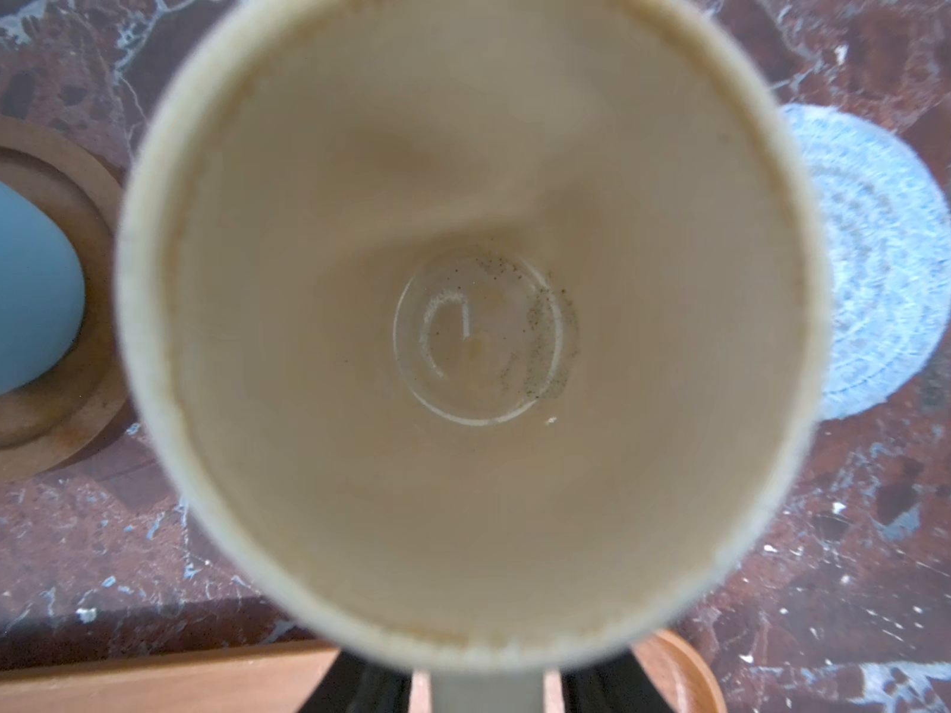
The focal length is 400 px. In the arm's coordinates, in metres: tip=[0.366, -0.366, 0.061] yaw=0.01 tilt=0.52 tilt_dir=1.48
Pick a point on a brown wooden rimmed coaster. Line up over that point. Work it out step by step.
Brown wooden rimmed coaster: at (34, 426)
Spot straight below the gripper: (475, 514)
Gap right in the image ≈ -0.142 m
Gap up in the image ≈ 0.031 m
Image right, in the arm's axes = (cos(yaw), sin(yaw)) = (cos(0.01), sin(0.01)) = (1.000, 0.010)
Image up, in the arm's axes = (-sin(yaw), cos(yaw)) = (-0.010, 1.000)
Move = gap right × image right + gap up × image up = -0.142 × (1.000, 0.010) + 0.031 × (-0.010, 1.000) = (-0.142, 0.030) m
Target = tip + move = (0.366, -0.366) + (-0.142, 0.030) = (0.224, -0.336) m
Length of the move = √((-0.142)² + 0.030²) = 0.145 m
Lined up before moving (within 0.02 m)? 0.145 ≥ 0.02, so no
